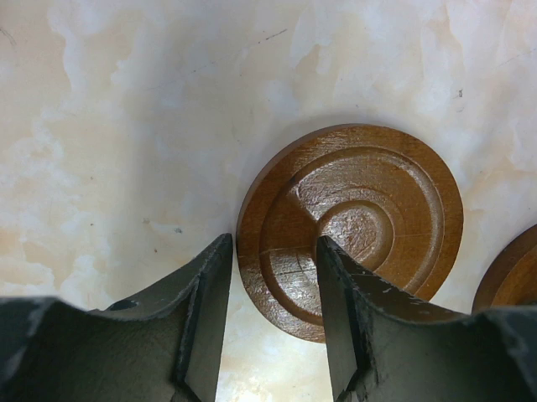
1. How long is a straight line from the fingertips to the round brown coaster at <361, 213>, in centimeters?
4.2 cm
